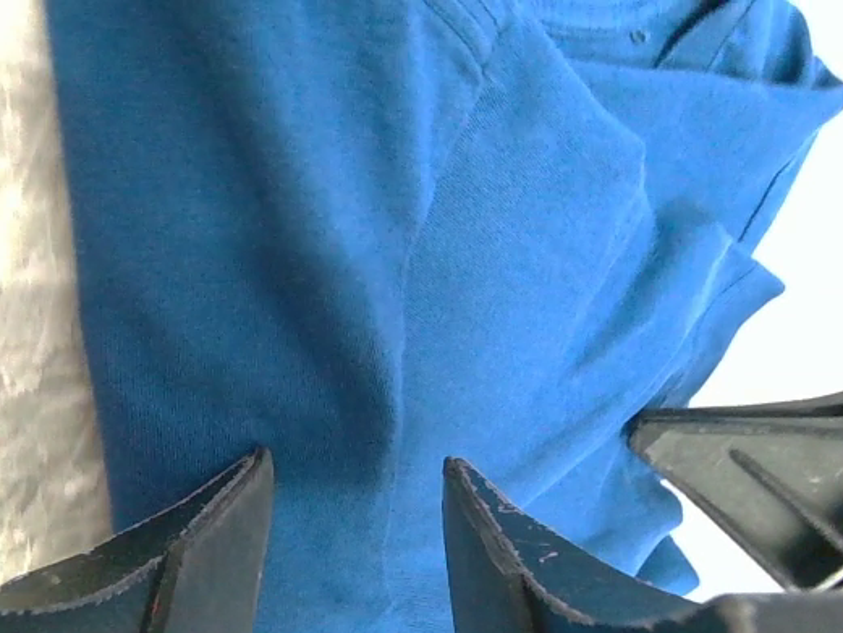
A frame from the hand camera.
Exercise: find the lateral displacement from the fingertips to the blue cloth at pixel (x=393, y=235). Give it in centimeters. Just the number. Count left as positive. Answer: -0.9
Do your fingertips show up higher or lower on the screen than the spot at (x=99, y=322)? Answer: lower
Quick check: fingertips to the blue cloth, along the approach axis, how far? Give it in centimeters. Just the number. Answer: 3.2
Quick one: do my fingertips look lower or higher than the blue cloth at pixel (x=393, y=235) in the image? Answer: lower
